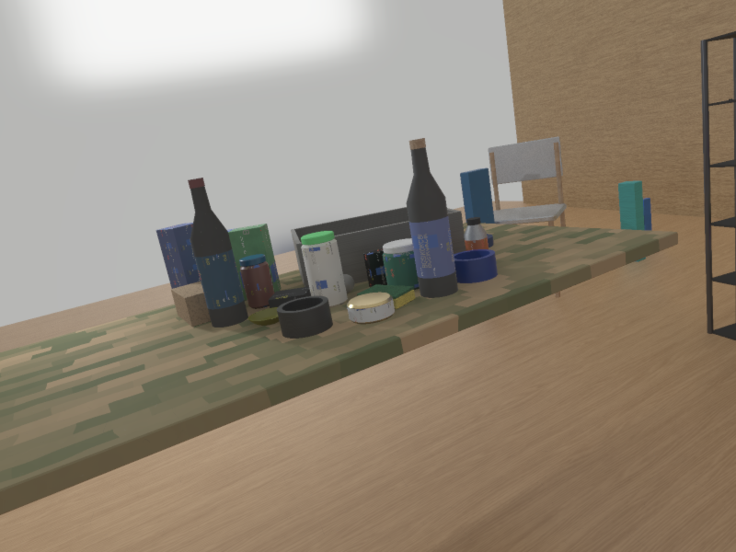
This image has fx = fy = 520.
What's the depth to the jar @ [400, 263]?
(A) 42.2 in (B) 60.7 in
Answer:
A
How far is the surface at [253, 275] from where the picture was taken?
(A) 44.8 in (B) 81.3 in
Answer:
A
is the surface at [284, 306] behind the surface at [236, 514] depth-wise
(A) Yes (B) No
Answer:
B
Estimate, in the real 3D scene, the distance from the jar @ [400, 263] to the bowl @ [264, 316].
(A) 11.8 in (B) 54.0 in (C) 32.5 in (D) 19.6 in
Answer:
A
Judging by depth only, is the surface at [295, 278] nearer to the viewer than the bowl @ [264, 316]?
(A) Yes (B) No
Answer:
B
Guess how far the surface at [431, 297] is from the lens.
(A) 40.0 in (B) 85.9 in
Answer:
A
